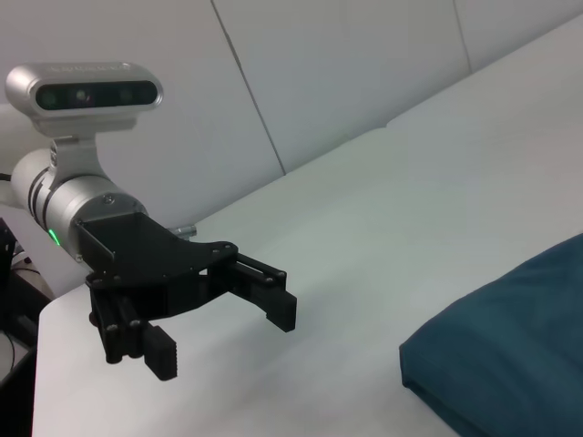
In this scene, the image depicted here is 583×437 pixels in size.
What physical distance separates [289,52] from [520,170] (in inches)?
17.03

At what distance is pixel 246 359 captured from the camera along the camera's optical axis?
50.7 cm

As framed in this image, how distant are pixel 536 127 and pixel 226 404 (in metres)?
0.496

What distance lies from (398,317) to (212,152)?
50.9 cm

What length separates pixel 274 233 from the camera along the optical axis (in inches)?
28.61

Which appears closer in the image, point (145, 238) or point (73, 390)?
point (145, 238)

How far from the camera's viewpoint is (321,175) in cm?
84.6

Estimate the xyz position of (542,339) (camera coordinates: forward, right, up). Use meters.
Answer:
(0.377, 0.166, -0.080)

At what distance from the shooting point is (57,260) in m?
0.851

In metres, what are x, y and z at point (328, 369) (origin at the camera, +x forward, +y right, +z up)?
(0.442, 0.025, -0.119)

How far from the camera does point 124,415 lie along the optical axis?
1.661 feet

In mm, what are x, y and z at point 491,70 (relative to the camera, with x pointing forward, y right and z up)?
(963, 337, 261)

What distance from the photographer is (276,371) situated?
0.475 metres

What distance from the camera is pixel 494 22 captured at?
993 millimetres

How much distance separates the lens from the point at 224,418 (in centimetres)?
44.6

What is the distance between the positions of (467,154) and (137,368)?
0.466 meters

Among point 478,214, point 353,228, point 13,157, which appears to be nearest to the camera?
point 13,157

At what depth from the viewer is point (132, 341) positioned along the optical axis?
0.307 meters

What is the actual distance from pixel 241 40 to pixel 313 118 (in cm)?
17.4

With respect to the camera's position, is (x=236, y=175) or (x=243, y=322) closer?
(x=243, y=322)

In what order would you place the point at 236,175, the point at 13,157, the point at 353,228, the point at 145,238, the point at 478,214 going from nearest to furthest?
the point at 145,238, the point at 13,157, the point at 478,214, the point at 353,228, the point at 236,175

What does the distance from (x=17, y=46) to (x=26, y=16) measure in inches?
1.62

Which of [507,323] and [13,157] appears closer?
[507,323]
